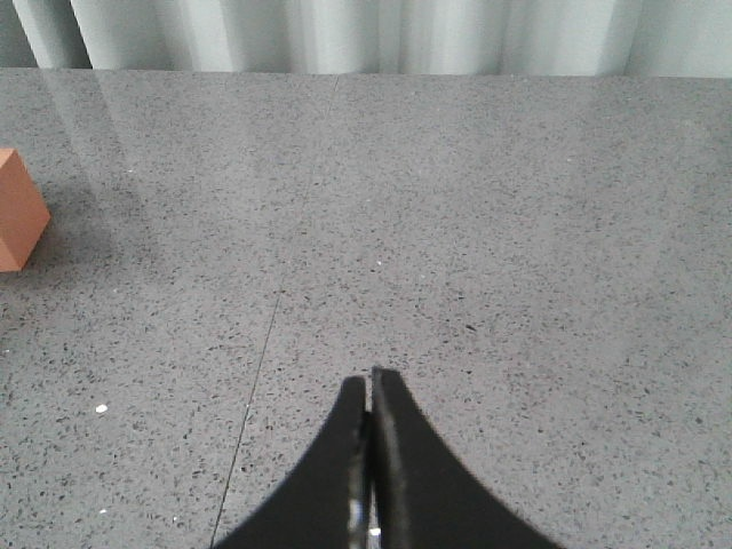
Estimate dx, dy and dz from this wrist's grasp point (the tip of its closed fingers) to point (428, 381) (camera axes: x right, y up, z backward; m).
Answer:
(0.034, -0.035, -0.200)

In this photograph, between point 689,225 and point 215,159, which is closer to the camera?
point 689,225

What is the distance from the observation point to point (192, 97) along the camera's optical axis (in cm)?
58.0

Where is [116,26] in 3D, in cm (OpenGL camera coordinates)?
(-26.6, 25.3, -61.4)

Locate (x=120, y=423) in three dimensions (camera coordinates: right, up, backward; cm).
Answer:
(-12.7, -8.6, -30.0)

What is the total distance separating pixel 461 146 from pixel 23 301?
14.15 inches

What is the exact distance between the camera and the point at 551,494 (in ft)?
0.88

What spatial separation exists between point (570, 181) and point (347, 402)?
0.41m

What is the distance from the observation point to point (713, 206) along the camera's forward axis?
1.416 feet

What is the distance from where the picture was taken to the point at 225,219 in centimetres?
42.9

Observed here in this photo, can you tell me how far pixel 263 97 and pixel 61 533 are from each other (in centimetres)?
43.4

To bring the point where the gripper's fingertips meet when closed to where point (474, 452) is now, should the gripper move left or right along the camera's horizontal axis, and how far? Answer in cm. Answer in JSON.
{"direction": "right", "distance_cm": 5.3}

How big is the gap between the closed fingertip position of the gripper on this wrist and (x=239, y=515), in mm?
180

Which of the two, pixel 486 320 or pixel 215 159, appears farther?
pixel 215 159

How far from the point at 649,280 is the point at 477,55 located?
13.52 inches

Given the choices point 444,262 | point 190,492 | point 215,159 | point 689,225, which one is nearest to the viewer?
point 190,492

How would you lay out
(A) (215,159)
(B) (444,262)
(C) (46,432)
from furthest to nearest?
(A) (215,159)
(B) (444,262)
(C) (46,432)

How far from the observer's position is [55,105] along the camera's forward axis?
56.9 centimetres

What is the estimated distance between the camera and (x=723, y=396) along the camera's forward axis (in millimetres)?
306

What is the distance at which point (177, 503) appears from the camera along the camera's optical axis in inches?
10.53

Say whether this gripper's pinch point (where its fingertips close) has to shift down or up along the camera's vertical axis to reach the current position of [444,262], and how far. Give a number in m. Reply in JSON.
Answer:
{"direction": "up", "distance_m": 0.031}

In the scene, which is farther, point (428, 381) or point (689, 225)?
point (689, 225)

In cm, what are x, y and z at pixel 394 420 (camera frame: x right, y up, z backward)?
(0.5, -2.6, -9.2)

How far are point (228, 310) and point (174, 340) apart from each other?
3.7 cm

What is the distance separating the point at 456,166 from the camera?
18.85 inches

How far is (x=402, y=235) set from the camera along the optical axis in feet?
1.35

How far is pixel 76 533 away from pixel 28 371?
11.0cm
